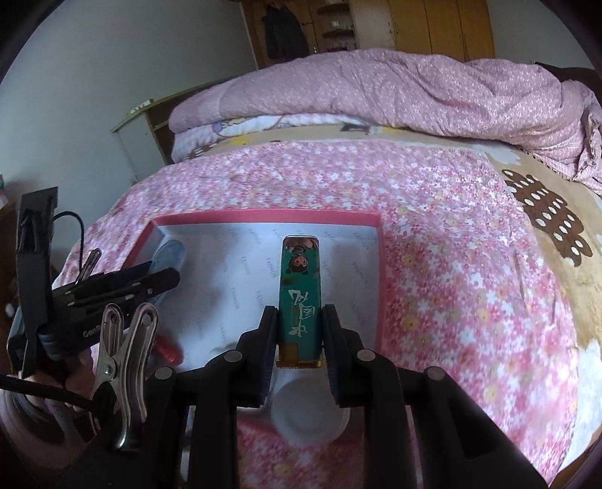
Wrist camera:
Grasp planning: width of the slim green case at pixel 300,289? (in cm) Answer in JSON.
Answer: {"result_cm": 2.2}
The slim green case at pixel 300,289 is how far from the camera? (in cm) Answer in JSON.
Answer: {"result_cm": 12.1}
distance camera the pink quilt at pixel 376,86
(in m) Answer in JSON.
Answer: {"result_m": 0.470}
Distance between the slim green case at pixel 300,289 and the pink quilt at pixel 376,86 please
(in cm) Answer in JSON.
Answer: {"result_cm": 60.9}
